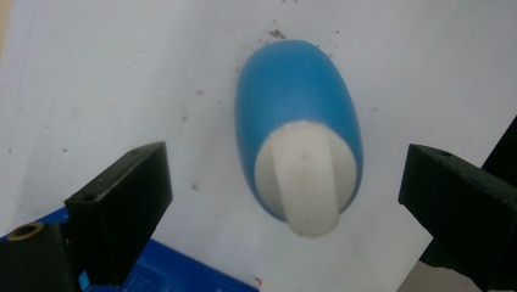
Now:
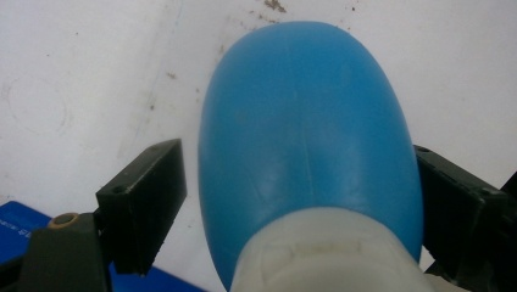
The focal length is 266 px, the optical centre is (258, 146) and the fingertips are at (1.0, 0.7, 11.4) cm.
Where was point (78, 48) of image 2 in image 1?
[129, 77]
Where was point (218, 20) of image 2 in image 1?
[234, 48]
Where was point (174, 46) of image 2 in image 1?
[202, 70]
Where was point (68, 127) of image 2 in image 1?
[120, 138]
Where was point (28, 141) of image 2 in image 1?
[88, 152]
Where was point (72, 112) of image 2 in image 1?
[123, 126]
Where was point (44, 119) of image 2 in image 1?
[101, 133]
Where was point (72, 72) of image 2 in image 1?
[124, 95]
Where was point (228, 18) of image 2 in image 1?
[242, 46]
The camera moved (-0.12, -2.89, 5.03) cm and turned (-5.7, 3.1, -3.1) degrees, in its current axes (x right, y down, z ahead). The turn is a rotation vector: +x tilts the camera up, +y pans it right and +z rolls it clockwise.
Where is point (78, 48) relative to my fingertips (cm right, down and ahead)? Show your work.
In image 1: (129, 77)
Lens distortion: small
With the camera's turn undone = (129, 77) rotated by (5.7, -3.1, 3.1) degrees = (111, 38)
Disparity in x = 111 - 78 = 33 px
Pixels from centre = 111 - 258 = -147 px
Depth = (focal length * move right - pixels from centre * move ahead) / disparity = (266 * (-0.12) - (-147) * 5.03) / 33 = (-31.92 - (-739.41)) / 33 = 707.49 / 33 = 21.4 cm
Right of the camera: about -14.7 cm
Down from the camera: about -8.0 cm
Offset = (right, down, depth) - fingertips = (-14.7, -8.0, 21.4) - (1.0, 0.7, 11.4) = (-15.7, -8.7, 10.0) cm
Between the fingers? no
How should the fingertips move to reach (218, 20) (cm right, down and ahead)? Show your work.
In image 1: (234, 48)
Lens distortion: small
With the camera's turn undone = (234, 48) rotated by (5.7, -3.1, 3.1) degrees = (224, 14)
Disparity in x = 224 - 218 = 6 px, too small to triangulate
Depth: about 19.8 cm
Right of the camera = (x - centre x) * depth / focal length = (218 - 258) * 19.8 / 266 = -3.0 cm
Down from the camera = (y - centre y) * depth / focal length = (20 - 146) * 19.8 / 266 = -9.4 cm
Offset = (right, down, depth) - fingertips = (-3.0, -9.4, 19.8) - (1.0, 0.7, 11.4) = (-4.0, -10.1, 8.4) cm
Between the fingers? no
